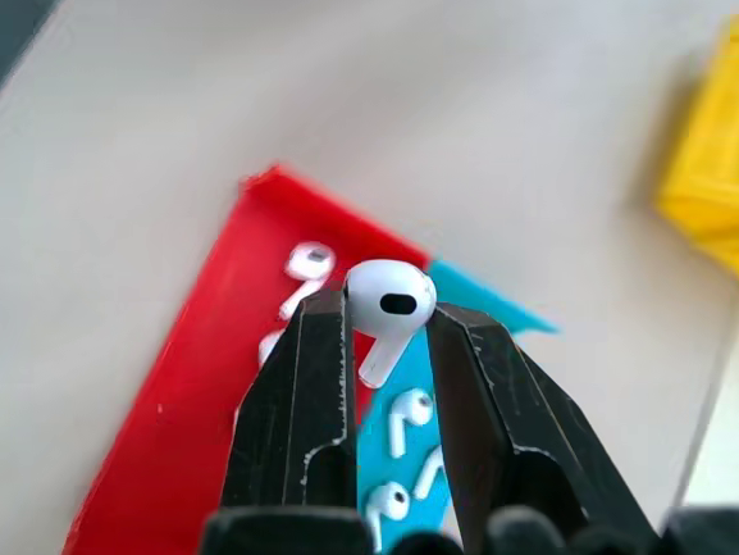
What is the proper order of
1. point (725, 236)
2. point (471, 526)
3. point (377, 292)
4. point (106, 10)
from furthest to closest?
point (725, 236) > point (106, 10) > point (377, 292) > point (471, 526)

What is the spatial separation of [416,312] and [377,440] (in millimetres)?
130

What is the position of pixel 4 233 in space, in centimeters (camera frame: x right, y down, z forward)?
(-12.3, -1.5, 16.4)

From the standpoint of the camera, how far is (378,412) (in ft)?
0.69

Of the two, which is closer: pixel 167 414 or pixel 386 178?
pixel 167 414

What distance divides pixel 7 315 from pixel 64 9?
10.7 cm

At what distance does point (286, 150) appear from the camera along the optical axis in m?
0.20

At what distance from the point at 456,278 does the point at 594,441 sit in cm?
14.4

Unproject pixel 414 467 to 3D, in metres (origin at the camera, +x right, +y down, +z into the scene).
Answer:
(0.019, 0.081, 0.216)

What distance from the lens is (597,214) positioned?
26.2 cm

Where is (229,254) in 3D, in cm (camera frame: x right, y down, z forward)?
(-5.3, -0.9, 19.0)

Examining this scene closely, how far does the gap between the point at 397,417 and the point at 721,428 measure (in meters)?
0.21

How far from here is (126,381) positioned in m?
0.18

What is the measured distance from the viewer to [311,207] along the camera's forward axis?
19.4 cm

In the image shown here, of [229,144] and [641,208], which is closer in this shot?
[229,144]

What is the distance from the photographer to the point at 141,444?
0.578ft

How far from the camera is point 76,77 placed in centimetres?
17.2

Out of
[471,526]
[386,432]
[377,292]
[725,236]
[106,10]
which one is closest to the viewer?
[471,526]

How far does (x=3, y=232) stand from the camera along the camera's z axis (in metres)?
0.16

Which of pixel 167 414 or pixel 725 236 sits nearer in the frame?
pixel 167 414

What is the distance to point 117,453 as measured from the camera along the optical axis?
0.568 feet

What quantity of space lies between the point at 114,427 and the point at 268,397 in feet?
0.47
